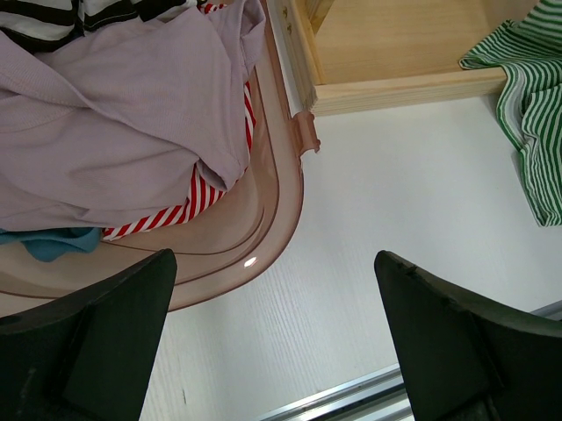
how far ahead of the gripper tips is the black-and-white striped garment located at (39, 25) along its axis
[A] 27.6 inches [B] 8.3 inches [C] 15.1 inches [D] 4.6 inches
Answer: [B] 8.3 inches
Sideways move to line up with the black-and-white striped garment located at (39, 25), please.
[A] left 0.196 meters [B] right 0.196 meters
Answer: [A] left 0.196 meters
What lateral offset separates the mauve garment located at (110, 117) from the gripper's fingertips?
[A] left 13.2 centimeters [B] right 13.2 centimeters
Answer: [A] left 13.2 centimeters
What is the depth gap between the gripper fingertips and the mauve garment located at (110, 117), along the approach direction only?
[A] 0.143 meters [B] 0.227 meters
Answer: [A] 0.143 meters
